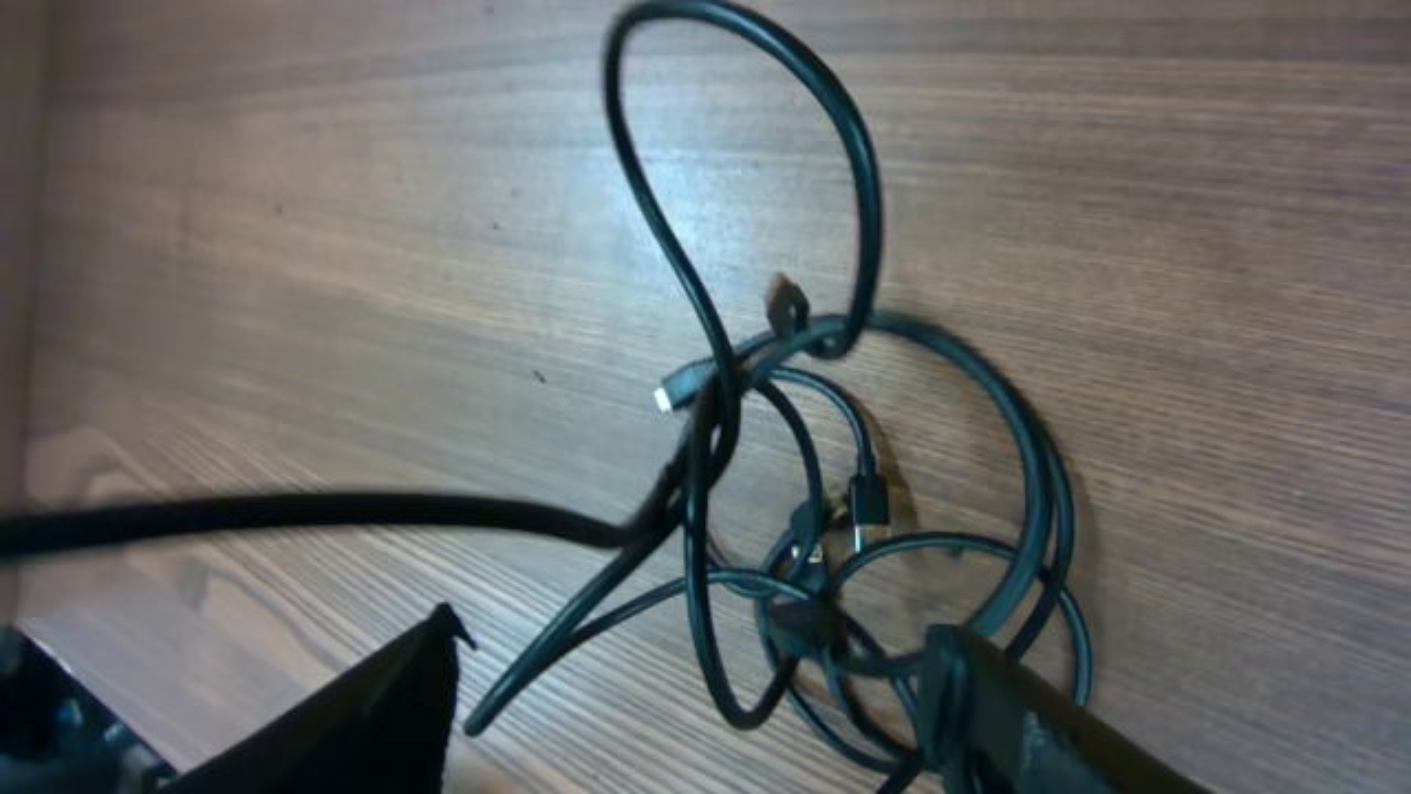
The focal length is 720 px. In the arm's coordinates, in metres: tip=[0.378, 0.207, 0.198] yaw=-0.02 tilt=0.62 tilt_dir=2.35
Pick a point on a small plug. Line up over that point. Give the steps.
Small plug: at (869, 506)
Where the gripper would land: (941, 480)
Offset right in the image: about -0.026 m
Offset up in the image: about -0.012 m
Image right, in the arm's axes = (cos(yaw), sin(yaw)) = (cos(-0.02), sin(-0.02)) = (1.000, -0.020)
Image up, in the arm's axes = (-sin(yaw), cos(yaw)) = (0.020, 1.000)
Move = offset right * image right + offset up * image up = -0.026 * (1.000, -0.020) + (-0.012) * (0.020, 1.000) = (-0.026, -0.011) m
Goal = tip + move = (0.378, 0.207) + (-0.026, -0.011) = (0.352, 0.196) m
Length of the move = sqrt((-0.026)^2 + (-0.011)^2) = 0.028 m
Lined up to begin with (within 0.02 m)? 0.028 >= 0.02, so no
